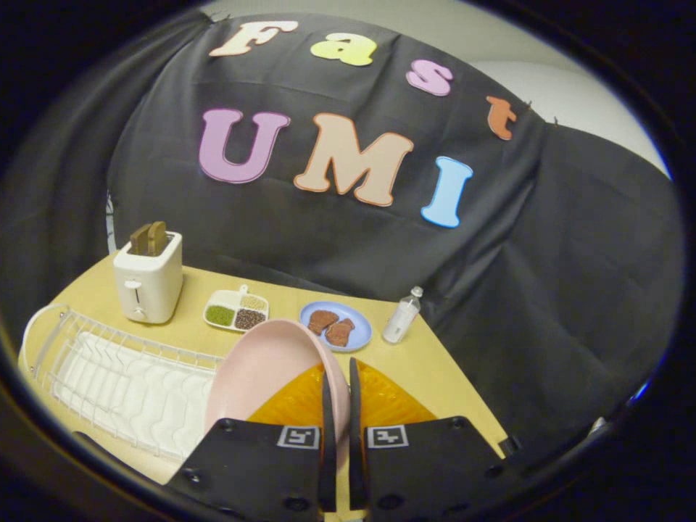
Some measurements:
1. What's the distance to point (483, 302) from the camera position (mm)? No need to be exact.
1005
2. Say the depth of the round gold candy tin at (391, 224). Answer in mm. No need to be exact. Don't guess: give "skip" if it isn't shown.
skip
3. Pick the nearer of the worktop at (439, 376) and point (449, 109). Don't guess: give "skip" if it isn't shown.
worktop at (439, 376)
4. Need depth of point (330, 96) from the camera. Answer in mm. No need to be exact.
635
